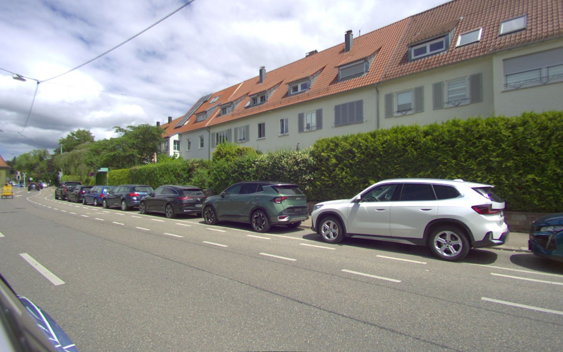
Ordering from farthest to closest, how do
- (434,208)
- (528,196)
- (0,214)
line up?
(0,214) > (528,196) > (434,208)

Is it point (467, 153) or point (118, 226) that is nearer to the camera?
point (467, 153)

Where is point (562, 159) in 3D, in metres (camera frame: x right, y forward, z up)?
(7.46, 7.64, 0.39)

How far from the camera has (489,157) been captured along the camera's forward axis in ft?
28.3

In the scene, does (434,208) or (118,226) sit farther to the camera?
(118,226)

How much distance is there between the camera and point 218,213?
35.0ft

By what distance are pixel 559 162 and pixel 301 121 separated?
17284mm

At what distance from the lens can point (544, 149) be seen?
7.86m

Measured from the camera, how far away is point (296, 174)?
12841 millimetres

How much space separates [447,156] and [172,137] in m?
32.8

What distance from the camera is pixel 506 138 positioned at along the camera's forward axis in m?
8.40

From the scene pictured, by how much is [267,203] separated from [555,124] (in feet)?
26.5

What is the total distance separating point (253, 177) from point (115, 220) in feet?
20.5

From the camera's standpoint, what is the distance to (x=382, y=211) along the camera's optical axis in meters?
6.65

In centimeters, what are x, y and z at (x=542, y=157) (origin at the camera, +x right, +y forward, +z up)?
(716, 791, 46)

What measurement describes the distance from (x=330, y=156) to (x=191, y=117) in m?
30.9

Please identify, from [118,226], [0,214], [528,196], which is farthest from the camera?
[0,214]

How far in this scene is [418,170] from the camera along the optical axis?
986 centimetres

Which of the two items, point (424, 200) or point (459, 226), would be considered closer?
point (459, 226)

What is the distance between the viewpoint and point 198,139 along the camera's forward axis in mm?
34243

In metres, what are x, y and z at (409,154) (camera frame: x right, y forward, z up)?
(4.47, 9.90, 0.68)

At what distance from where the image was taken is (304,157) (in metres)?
12.3

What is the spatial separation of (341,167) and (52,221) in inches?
453
